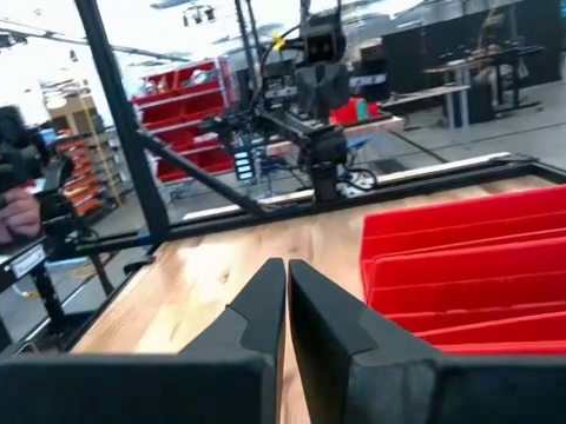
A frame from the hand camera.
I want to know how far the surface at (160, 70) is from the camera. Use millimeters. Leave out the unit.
4745
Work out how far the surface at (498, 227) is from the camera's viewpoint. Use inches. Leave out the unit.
15.4
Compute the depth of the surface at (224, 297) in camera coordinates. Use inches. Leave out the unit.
20.8
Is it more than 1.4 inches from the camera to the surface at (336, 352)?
yep
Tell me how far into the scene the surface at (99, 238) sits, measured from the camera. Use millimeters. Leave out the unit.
868
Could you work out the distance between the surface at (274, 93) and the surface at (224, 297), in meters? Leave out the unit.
0.319
